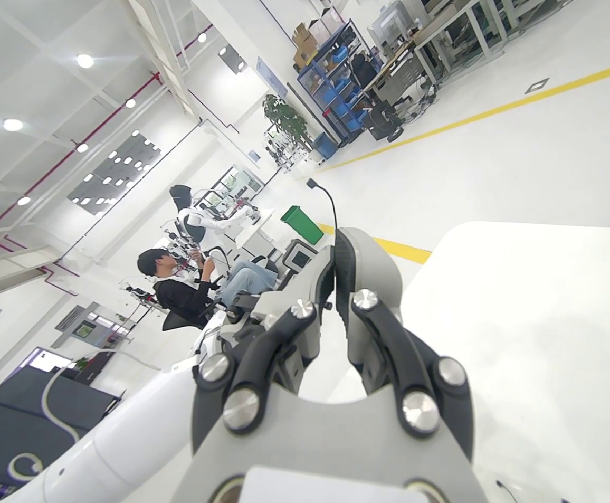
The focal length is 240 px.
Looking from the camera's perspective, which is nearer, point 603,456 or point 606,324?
point 603,456

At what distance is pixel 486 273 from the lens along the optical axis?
35.0 centimetres

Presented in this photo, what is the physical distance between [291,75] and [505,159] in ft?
12.655

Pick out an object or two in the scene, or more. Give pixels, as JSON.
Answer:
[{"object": "zip tie", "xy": [336, 215]}]

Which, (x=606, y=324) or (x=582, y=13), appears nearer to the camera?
(x=606, y=324)

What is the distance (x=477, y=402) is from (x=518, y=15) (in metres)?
3.980

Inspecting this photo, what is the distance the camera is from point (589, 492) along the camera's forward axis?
168mm

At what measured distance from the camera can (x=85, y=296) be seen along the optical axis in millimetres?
5725

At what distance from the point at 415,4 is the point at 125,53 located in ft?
16.763

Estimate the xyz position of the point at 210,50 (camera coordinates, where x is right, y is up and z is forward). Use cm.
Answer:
(-211.0, 462.6, 556.0)

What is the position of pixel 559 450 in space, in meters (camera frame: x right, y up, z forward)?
(0.236, -0.184, 0.194)

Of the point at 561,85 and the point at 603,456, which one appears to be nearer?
the point at 603,456

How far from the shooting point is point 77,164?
17.551 ft

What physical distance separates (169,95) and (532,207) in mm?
7301

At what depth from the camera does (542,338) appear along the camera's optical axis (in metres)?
0.249

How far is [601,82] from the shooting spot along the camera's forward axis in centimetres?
113.4

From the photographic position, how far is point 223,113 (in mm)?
5944

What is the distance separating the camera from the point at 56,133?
4756 mm
